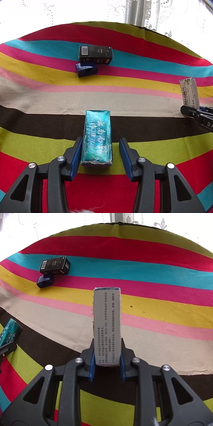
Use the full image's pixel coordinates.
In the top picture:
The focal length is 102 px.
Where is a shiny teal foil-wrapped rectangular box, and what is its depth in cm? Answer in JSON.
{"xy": [97, 138], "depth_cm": 10.4}
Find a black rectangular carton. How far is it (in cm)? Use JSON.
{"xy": [95, 55], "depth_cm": 21.1}
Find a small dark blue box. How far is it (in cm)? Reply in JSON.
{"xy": [87, 69], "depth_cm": 21.9}
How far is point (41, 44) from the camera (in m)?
0.21
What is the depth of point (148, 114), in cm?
16.0
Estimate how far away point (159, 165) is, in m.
0.07
